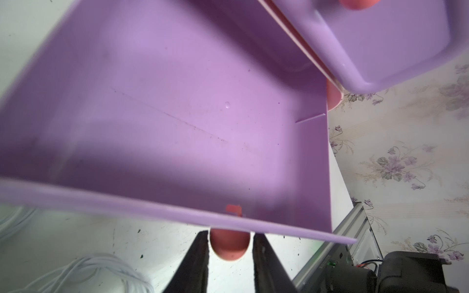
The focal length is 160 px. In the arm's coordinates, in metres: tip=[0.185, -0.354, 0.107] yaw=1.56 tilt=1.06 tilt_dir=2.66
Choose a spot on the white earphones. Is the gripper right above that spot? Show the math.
White earphones: pixel (101, 262)
Spot straight below the gripper: (231, 237)
Gap right in the picture ≈ -0.052 m
Gap up in the picture ≈ -0.020 m
Picture right, in the arm's axes = (cos(yaw), sin(yaw)) = (cos(1.56), sin(1.56)) = (0.011, 1.000)
Picture up, in the arm's axes = (-sin(yaw), cos(yaw)) = (-1.000, 0.011)
Move = gap right × picture right + gap up × picture up = -0.052 × (0.011, 1.000) + (-0.020) × (-1.000, 0.011) = (0.019, -0.052) m
New position = tip + move = (0.185, -0.354) + (0.019, -0.052) = (0.204, -0.406) m
Distance to move = √(0.019² + (-0.052)²) = 0.055 m
Lined up (within 0.02 m)? 0.055 ≥ 0.02, so no
